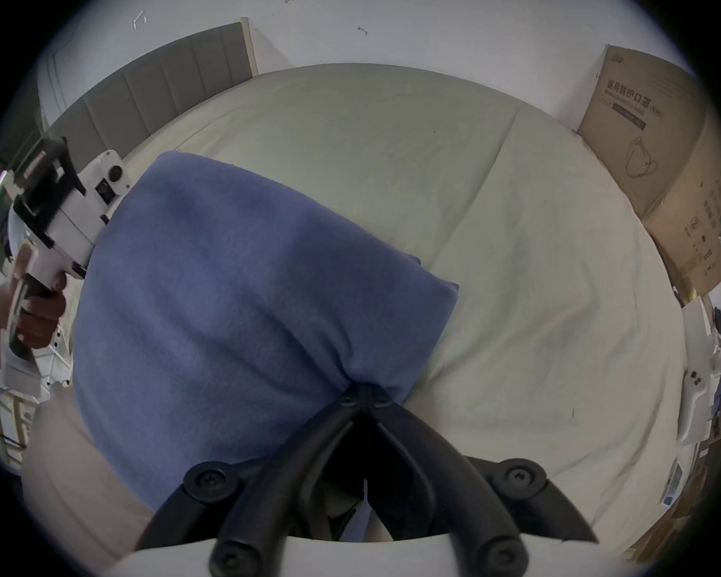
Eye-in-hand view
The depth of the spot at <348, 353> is 10.4 cm.
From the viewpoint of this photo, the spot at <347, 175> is 16.7 cm away.
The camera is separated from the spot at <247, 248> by 11.8 cm.
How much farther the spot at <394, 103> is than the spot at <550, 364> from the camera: 17.0 cm.
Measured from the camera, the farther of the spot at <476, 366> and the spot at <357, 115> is the spot at <357, 115>.
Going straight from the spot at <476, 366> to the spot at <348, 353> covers 6.5 cm.
